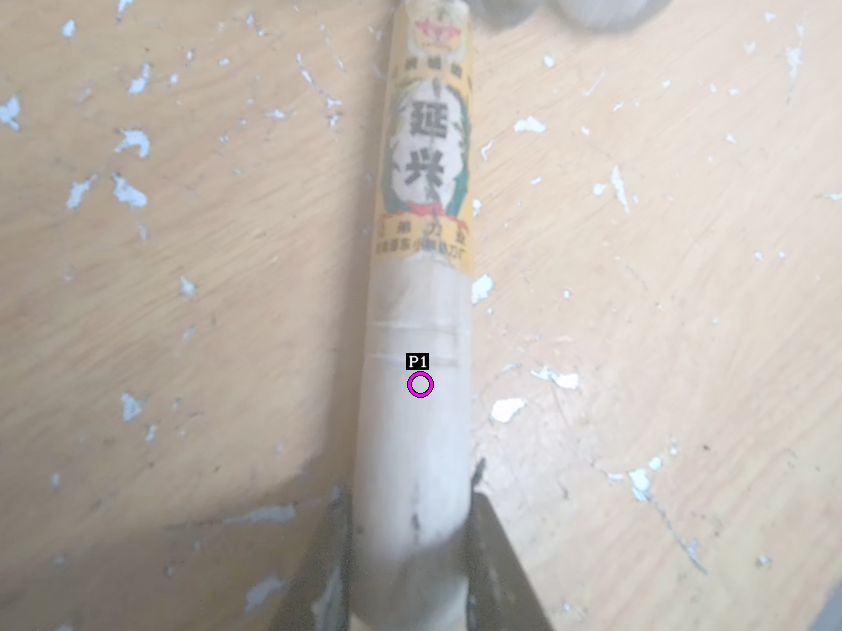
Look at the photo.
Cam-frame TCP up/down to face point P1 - up
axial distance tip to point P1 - 6 mm
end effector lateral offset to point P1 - right: 4 mm
